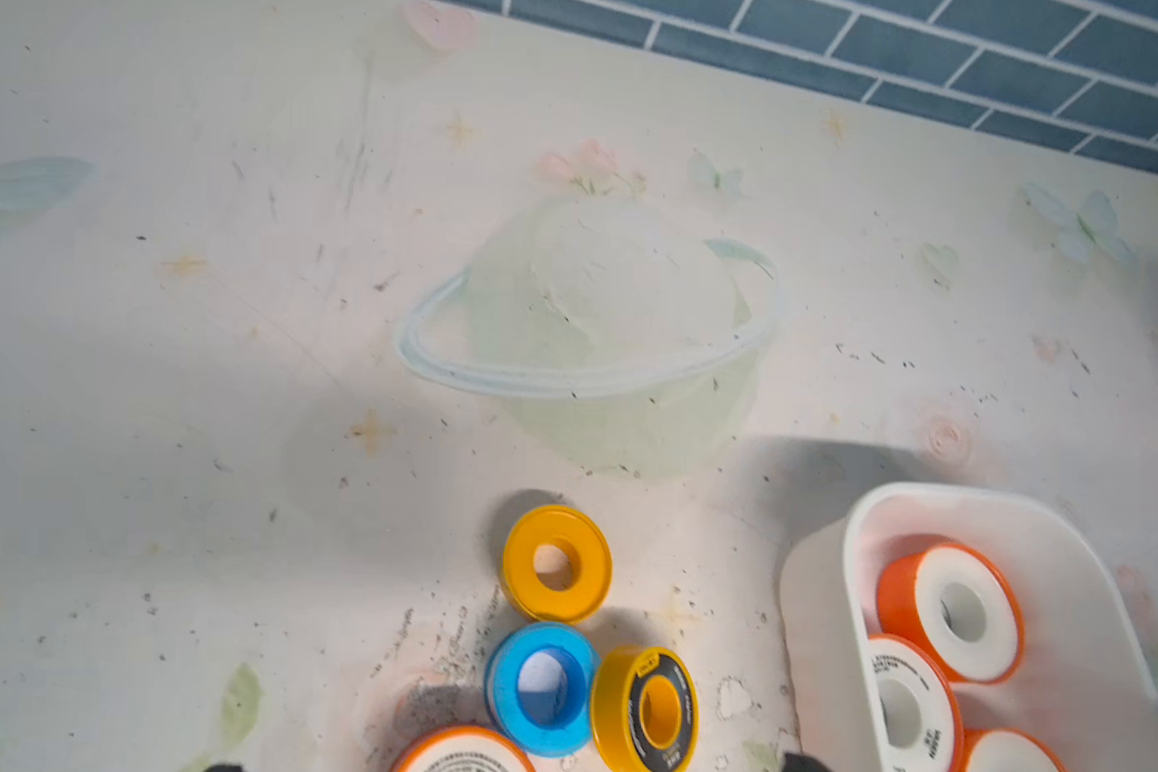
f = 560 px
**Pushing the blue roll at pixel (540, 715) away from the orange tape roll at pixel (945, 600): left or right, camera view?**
left

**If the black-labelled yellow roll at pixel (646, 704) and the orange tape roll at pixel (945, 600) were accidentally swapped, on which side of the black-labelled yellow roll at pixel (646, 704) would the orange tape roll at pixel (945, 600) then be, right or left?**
left

